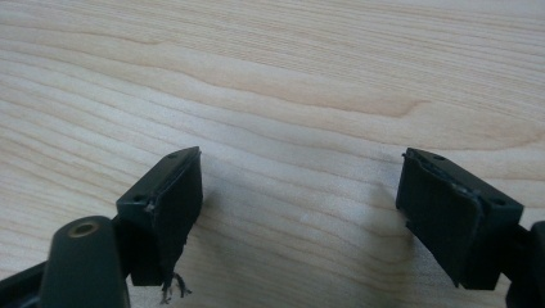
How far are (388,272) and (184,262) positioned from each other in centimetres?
7.6

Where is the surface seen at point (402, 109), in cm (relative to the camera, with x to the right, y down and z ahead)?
(6.0, -2.0, 12.8)

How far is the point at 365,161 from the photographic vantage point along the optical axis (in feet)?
0.387

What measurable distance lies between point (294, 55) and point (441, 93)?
73 millimetres

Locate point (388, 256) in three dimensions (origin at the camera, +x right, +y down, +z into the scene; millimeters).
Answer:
(43, 38, 103)

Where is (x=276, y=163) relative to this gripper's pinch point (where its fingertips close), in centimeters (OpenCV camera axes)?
(-0.7, -0.2, 0.6)

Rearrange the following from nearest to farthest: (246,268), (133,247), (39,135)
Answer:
1. (133,247)
2. (246,268)
3. (39,135)

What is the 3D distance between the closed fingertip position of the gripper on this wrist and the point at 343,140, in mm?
27

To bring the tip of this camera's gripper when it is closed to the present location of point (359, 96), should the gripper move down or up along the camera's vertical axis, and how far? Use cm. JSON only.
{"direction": "up", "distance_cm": 3.3}

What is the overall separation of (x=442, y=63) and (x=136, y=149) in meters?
0.153

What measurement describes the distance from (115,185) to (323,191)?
0.281 feet

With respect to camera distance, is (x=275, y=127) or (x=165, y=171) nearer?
(x=165, y=171)

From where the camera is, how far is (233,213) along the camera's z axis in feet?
0.363

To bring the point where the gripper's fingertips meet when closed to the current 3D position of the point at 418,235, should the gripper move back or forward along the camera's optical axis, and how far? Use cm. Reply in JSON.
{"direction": "back", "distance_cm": 3.0}

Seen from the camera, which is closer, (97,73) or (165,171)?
(165,171)

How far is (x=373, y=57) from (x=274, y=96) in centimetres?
5.6

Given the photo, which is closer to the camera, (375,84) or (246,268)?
(246,268)

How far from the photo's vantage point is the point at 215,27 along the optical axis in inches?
6.04

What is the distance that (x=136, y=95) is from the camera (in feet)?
0.436

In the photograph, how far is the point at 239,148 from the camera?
0.398 ft

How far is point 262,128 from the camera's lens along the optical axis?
12.5 cm

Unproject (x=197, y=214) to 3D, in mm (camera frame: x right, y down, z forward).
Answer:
(-25, 20, 92)

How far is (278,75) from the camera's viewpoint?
0.453ft

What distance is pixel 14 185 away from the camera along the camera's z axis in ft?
0.380

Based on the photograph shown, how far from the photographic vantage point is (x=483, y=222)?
0.061 meters

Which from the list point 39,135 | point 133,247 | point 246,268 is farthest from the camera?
point 39,135

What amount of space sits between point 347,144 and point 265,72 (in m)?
0.054
